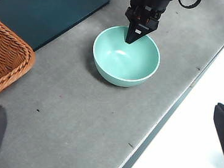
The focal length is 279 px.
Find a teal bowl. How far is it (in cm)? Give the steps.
Location: (126, 58)
Edges: (93, 44), (155, 70)
Apparent size = sqrt((155 - 93)^2 + (70 - 44)^2) = 67 px
Physical size: about 11.9 cm
Distance from the camera = focal length * physical size / apparent size = 279 * 11.9 / 67 = 49.6 cm
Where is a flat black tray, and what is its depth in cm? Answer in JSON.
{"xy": [48, 1], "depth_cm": 61.4}
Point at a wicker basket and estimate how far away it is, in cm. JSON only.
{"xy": [2, 51], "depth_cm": 47.8}
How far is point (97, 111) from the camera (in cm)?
47.0
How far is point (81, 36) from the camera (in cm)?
57.1
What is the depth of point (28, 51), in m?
0.445
